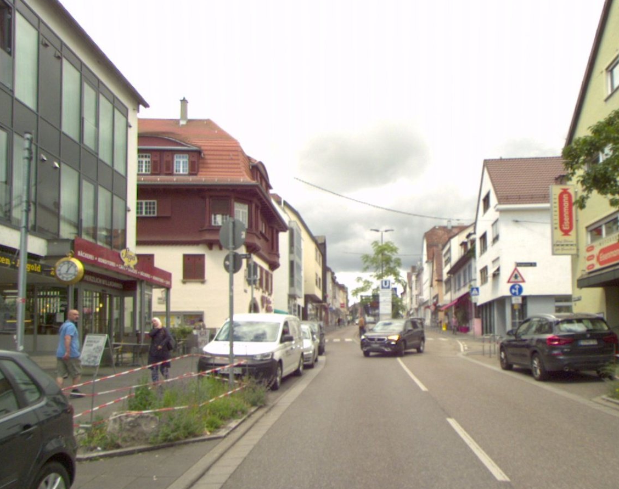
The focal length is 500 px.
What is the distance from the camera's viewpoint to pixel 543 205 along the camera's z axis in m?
31.9

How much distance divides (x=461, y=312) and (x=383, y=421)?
131ft

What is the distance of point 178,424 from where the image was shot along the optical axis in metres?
6.63

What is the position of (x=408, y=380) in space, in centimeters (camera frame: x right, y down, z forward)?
(290, 386, 1360)

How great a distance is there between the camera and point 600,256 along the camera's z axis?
16508 mm

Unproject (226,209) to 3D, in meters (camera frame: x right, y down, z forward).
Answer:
(-4.57, -1.86, 30.63)

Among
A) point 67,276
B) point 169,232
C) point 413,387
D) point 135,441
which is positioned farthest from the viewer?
point 169,232

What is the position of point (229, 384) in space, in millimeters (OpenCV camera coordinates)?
(-1405, 2571, 9028)

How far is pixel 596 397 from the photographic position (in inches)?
394

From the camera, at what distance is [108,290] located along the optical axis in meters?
19.6

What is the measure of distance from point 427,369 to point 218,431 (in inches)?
446

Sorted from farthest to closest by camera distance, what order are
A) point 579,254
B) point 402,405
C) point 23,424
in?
point 579,254
point 402,405
point 23,424

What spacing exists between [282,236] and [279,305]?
629cm

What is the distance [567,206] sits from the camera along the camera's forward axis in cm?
2066

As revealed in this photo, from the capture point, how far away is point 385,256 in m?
35.9

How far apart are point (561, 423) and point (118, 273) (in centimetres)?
1556

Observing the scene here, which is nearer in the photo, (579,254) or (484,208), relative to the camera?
(579,254)

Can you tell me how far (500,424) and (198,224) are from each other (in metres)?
25.2

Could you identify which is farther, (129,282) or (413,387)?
(129,282)

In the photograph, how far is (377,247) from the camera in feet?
117

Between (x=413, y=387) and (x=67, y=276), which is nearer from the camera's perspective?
(x=413, y=387)

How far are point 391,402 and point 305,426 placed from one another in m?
3.02

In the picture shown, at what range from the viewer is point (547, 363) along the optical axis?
1095cm
